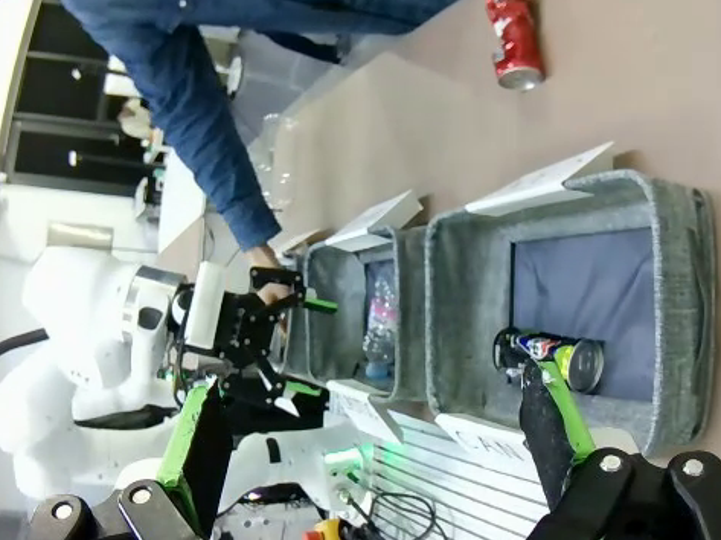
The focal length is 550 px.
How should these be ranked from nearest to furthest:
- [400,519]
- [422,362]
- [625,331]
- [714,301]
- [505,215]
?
[714,301], [625,331], [505,215], [422,362], [400,519]

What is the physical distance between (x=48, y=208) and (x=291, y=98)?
3703 millimetres

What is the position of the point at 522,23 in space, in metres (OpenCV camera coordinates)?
(0.187, -0.281, 0.576)

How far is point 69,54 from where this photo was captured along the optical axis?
5744 mm

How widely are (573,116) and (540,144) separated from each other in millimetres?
56

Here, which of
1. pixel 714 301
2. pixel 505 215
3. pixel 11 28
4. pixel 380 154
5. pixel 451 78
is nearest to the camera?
pixel 714 301

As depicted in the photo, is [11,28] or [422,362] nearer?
[422,362]

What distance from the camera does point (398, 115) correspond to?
86.5 centimetres

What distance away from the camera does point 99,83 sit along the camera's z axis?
5.90 metres

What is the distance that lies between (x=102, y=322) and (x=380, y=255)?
1.458 feet

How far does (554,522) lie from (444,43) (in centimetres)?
78.2

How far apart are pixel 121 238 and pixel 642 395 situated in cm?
631.6

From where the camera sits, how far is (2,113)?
16.598 feet

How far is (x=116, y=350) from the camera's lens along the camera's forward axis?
22.38 inches

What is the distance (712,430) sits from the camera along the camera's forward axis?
38.3 cm

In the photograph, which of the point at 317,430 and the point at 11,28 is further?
the point at 11,28

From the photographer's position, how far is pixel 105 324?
55.4cm

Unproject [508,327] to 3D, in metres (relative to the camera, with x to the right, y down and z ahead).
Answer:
(0.165, 0.064, 0.603)

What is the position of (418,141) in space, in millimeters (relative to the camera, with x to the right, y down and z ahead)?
(87, -191, 808)

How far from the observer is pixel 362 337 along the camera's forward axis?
35.66 inches

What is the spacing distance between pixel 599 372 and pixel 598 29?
353 millimetres

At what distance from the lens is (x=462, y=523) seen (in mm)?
865
